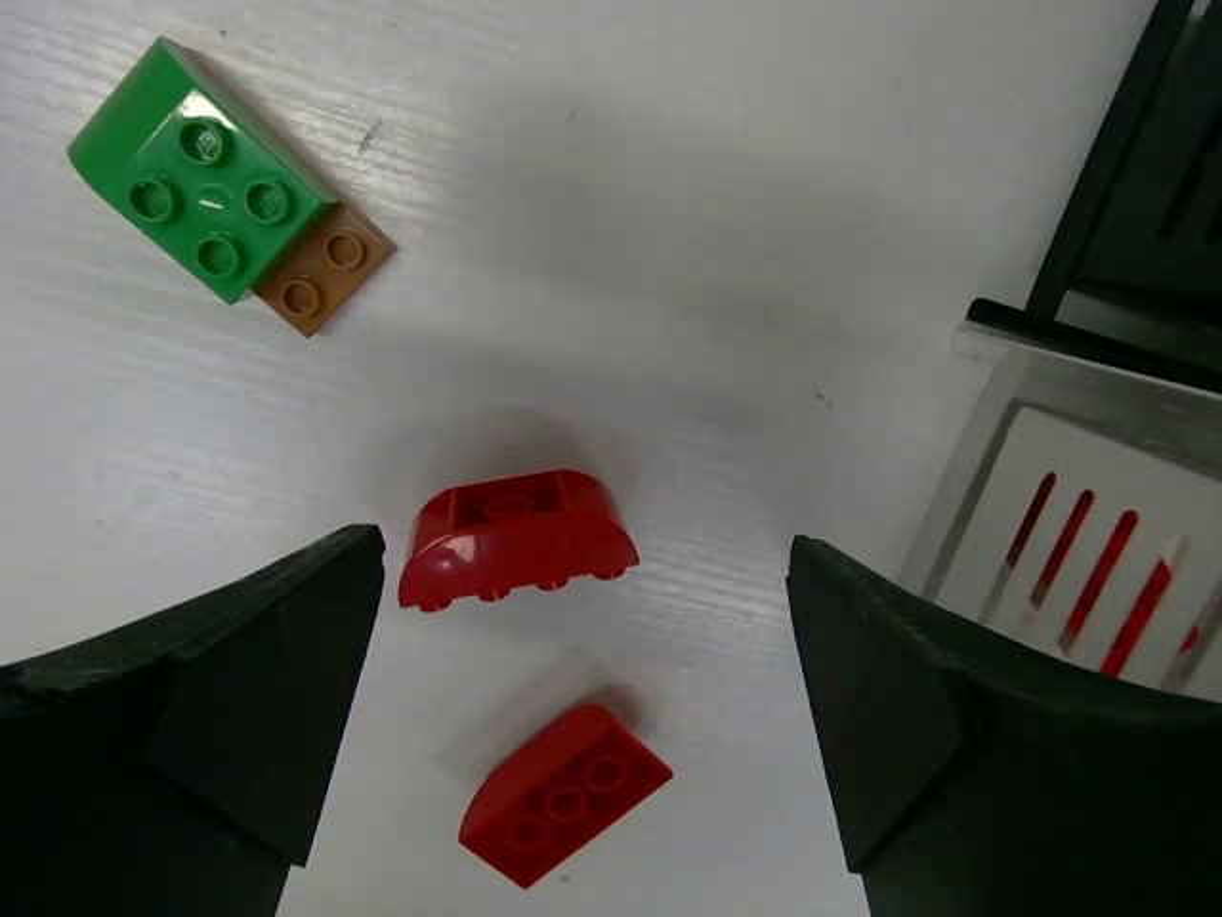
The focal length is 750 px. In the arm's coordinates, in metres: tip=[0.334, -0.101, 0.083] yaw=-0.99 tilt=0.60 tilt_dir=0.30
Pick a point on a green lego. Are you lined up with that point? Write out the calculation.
Green lego: at (172, 151)
Spot straight below the gripper: (546, 450)
Offset right in the image ≈ -0.077 m
Offset up in the image ≈ 0.077 m
Image right, in the arm's axes = (cos(yaw), sin(yaw)) = (cos(-0.99), sin(-0.99)) = (0.549, -0.836)
Image up, in the arm's axes = (-sin(yaw), cos(yaw)) = (0.836, 0.549)
Move = offset right · image right + offset up · image up = -0.077 · (0.549, -0.836) + 0.077 · (0.836, 0.549) = (0.022, 0.107) m
New position = tip + move = (0.334, -0.101) + (0.022, 0.107) = (0.356, 0.006) m
Length of the move = √(0.022² + 0.107²) = 0.109 m
Lined up (within 0.02 m)? 0.109 ≥ 0.02, so no
